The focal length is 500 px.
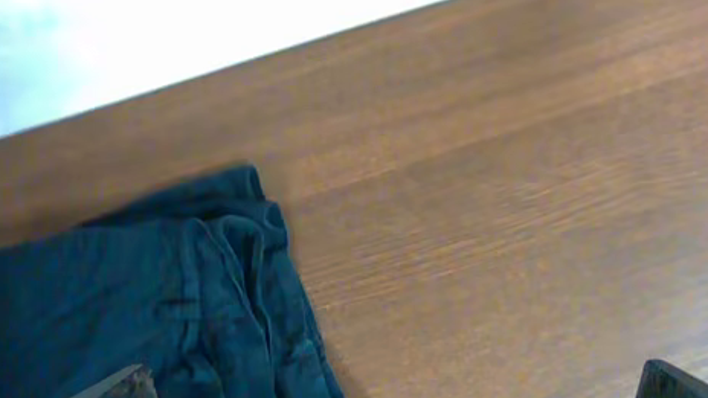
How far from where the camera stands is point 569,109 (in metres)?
0.446

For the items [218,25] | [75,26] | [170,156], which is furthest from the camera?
[170,156]

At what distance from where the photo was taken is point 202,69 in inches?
19.18

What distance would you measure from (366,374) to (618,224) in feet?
0.839

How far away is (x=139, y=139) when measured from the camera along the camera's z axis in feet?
1.593

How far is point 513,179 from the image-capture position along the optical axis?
1.434ft

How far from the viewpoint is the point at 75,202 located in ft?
1.568

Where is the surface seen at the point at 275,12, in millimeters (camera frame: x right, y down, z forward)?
(-66, -160, 440)

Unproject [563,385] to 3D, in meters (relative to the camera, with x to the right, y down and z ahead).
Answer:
(0.175, 0.155, 0.392)

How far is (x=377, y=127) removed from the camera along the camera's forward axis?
0.463 metres

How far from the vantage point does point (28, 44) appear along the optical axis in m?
0.400

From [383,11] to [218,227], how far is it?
0.837ft

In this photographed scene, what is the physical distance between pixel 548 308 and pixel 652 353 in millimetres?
93

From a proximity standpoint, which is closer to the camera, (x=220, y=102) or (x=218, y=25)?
(x=218, y=25)

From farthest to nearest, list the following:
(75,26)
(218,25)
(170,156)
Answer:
(170,156), (218,25), (75,26)

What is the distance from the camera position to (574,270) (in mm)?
413

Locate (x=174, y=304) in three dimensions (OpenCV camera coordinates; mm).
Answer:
(-141, 84, 405)

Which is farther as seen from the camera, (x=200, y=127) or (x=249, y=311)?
(x=200, y=127)

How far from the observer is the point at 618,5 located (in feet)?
1.525

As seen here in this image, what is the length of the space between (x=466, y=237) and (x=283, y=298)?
0.543 feet

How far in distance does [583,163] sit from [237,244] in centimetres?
31.2

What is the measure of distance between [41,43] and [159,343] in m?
0.247
